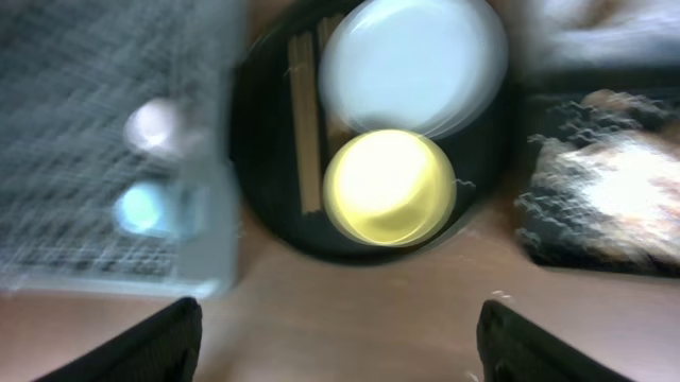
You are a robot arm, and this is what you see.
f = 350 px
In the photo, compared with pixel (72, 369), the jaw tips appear higher.
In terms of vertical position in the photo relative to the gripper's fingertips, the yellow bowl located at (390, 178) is further up.
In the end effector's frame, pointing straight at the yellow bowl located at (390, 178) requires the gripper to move down.
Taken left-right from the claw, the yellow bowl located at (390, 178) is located 60 mm to the right.
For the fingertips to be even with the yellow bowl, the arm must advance 300 mm.
